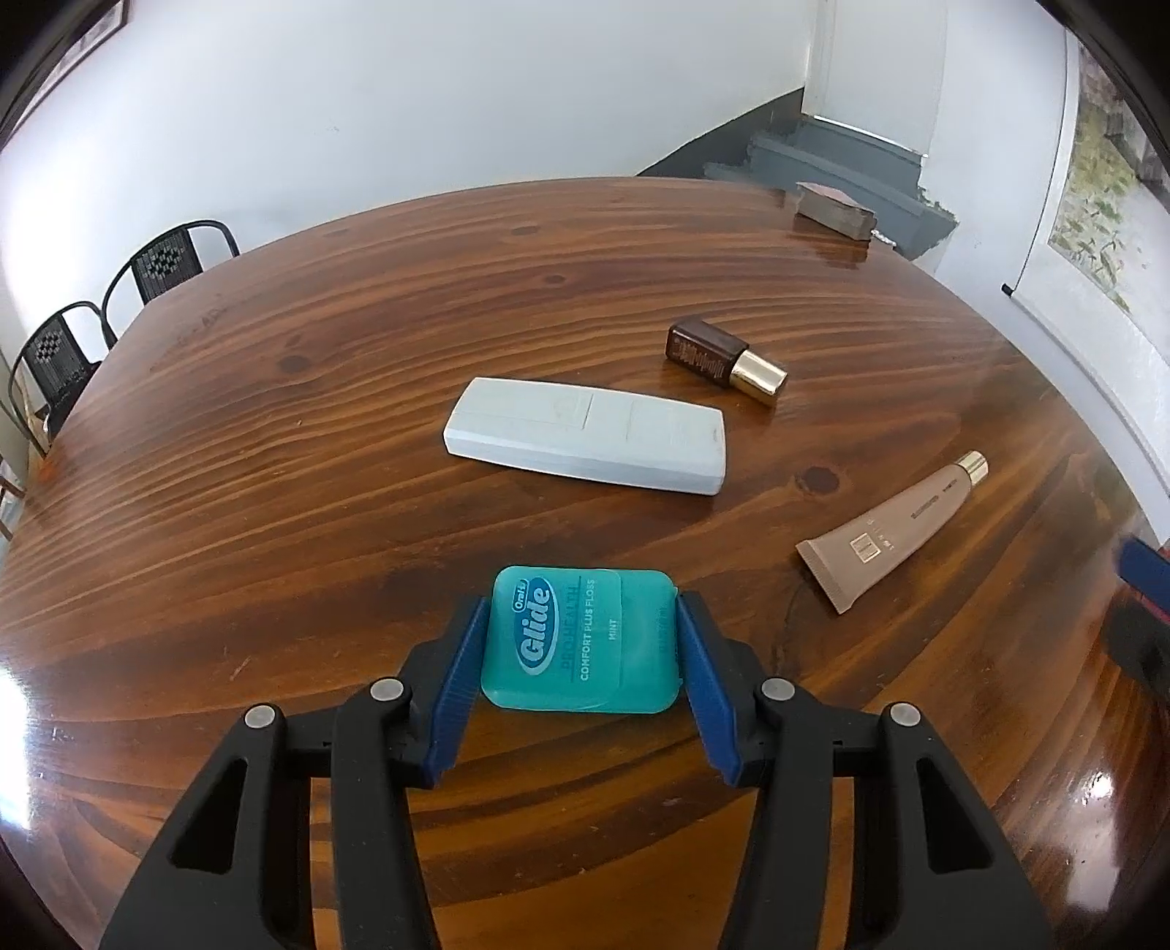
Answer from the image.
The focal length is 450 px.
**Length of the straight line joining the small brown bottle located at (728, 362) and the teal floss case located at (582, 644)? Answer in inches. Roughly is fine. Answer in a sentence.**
The vector from the small brown bottle located at (728, 362) to the teal floss case located at (582, 644) has a length of 6 inches.

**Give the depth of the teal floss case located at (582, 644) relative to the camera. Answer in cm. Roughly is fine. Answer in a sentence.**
The teal floss case located at (582, 644) appears at a camera distance of 11 centimeters.

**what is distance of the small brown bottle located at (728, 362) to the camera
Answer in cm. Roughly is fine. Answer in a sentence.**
Along the camera's viewing axis, the small brown bottle located at (728, 362) is 19 centimeters out.

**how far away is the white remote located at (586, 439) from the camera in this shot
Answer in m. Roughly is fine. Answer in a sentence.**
From the viewpoint of this photo, the white remote located at (586, 439) is 0.16 meters away.

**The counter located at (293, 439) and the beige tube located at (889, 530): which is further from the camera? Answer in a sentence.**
Comparing how far the counter located at (293, 439) and the beige tube located at (889, 530) are from the camera, the farther is the counter.

